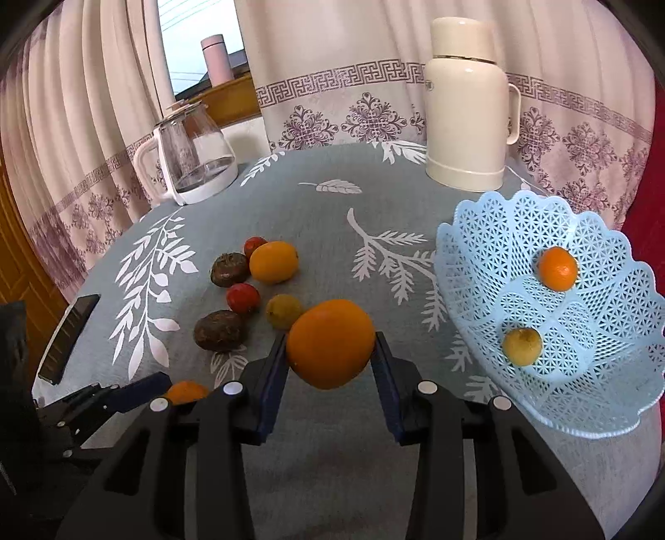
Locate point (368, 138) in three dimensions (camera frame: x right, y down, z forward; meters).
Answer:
(0.089, -0.310, 0.522)

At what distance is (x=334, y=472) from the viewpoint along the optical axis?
0.111m

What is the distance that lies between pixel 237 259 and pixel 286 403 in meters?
0.149

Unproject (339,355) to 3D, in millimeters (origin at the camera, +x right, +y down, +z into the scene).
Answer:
(4, 35, 105)

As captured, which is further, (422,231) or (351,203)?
(351,203)

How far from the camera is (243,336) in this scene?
0.192 metres

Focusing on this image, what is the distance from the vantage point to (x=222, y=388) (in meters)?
0.074

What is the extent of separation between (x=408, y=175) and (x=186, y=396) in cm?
37.7

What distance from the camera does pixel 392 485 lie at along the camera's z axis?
9.9 centimetres

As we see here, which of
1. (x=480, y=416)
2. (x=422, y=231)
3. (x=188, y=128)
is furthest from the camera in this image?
(x=188, y=128)

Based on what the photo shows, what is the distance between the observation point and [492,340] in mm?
145

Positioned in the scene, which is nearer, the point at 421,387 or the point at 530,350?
the point at 421,387

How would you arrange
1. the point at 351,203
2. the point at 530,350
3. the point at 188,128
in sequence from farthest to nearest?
the point at 188,128 → the point at 351,203 → the point at 530,350

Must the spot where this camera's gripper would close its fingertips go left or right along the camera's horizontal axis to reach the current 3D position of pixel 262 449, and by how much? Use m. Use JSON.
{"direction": "left", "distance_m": 0.043}

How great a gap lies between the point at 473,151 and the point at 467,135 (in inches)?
0.89

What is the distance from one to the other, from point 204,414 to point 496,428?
8.7 centimetres

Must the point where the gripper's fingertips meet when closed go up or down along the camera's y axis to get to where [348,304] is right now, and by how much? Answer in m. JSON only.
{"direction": "up", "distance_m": 0.023}

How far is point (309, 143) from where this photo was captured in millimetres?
551

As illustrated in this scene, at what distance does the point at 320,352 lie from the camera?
0.105 m

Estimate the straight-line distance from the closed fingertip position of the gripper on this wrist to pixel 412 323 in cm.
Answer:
7.4

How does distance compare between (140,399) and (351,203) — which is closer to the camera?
(140,399)

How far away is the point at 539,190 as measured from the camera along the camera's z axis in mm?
271

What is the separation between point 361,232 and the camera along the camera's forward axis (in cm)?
25.9

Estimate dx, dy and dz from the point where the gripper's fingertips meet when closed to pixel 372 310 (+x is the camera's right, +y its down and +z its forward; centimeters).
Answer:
(3.1, -0.9, 6.1)

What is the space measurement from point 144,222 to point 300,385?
1.597 ft

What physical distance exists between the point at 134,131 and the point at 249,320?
0.736 metres

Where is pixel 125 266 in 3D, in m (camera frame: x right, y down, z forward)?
(-0.328, -0.011, 0.315)
